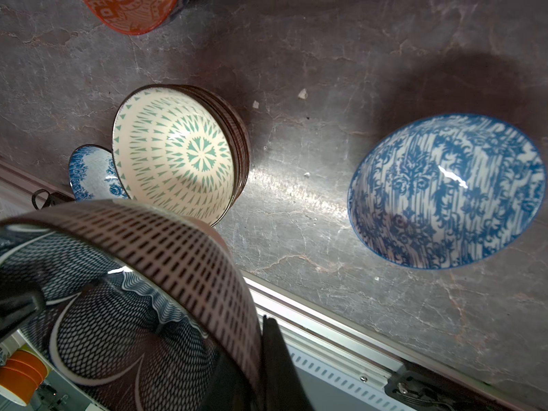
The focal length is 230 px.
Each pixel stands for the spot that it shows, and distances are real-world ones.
The estimated distance from pixel (507, 75) to pixel (516, 346) is 27.4 cm.
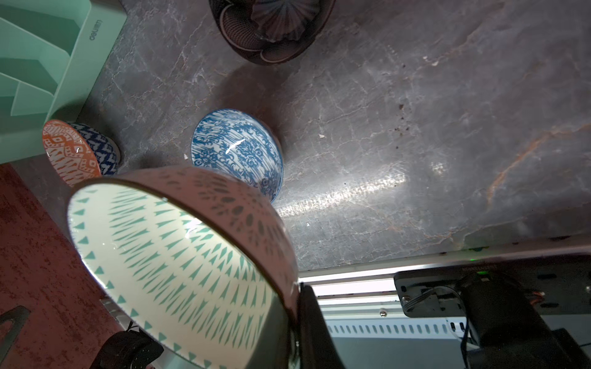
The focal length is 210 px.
The estimated distance from pixel (479, 183) to pixel (383, 293) is 19.5 cm.
